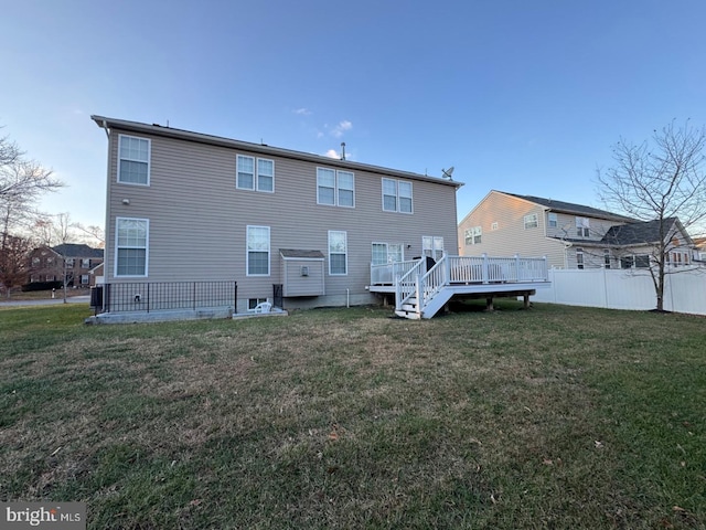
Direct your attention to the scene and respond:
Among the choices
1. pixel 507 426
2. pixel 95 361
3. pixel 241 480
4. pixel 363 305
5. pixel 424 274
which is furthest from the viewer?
pixel 363 305

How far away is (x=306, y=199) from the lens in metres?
12.1

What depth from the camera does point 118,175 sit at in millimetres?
9375

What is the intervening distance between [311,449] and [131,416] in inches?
73.6

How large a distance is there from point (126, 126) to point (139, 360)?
821 cm

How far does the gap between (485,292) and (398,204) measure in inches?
234

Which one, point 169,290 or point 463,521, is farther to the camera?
point 169,290

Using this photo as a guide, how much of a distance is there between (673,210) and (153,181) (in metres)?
18.0

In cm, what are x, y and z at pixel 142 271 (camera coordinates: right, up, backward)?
(-660, -19, -954)

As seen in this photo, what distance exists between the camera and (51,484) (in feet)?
6.40

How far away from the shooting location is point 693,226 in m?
11.0

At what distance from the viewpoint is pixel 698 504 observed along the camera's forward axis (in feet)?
5.83

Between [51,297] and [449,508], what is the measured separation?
38.4 m

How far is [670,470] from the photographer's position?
6.81ft

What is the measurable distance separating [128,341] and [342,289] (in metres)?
7.67

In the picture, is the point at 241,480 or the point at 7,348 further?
the point at 7,348

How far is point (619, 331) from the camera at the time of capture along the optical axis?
690 centimetres

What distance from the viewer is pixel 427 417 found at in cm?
285

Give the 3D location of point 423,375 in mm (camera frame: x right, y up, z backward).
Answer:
(928, -1468, -4020)

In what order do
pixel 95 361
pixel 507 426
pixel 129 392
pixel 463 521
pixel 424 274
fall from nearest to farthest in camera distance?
pixel 463 521
pixel 507 426
pixel 129 392
pixel 95 361
pixel 424 274

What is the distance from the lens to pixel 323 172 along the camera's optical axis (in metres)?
12.6

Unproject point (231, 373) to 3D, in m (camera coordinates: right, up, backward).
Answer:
(-1.65, -1.47, -4.12)

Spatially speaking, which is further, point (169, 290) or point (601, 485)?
point (169, 290)
